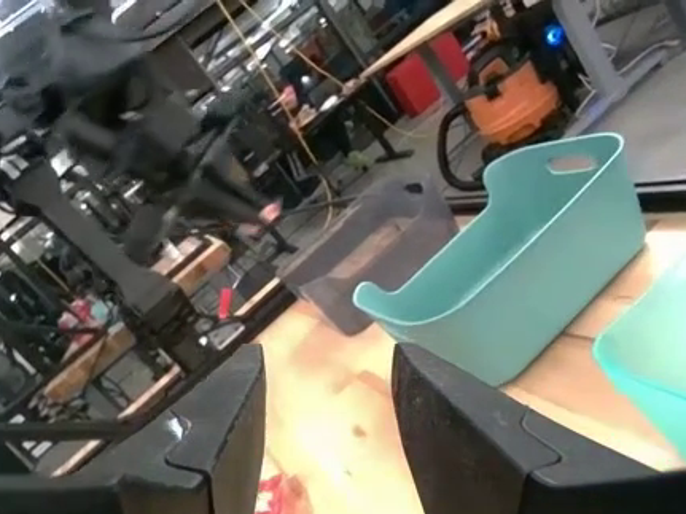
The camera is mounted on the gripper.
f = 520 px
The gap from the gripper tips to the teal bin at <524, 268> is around 9.6 inches.
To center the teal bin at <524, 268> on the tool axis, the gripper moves 5.1 inches right and 1.8 inches down.
